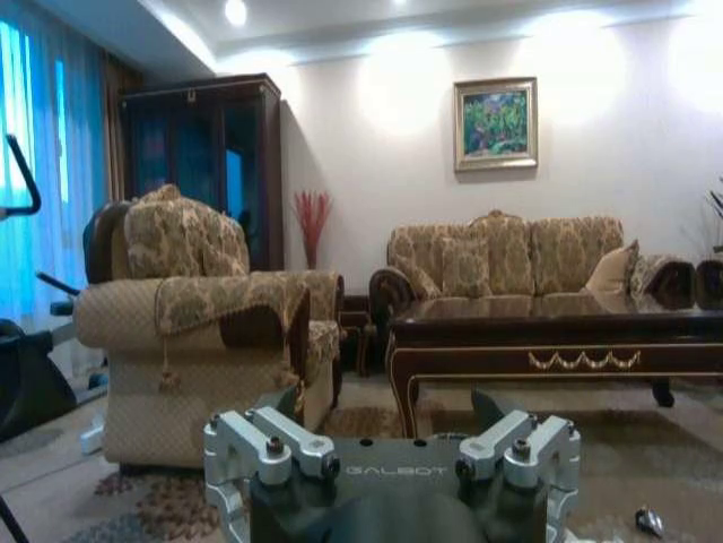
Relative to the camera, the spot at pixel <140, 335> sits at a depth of 1.49 meters.
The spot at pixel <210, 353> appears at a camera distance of 1.57 meters.
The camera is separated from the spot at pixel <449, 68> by 3.60 meters.
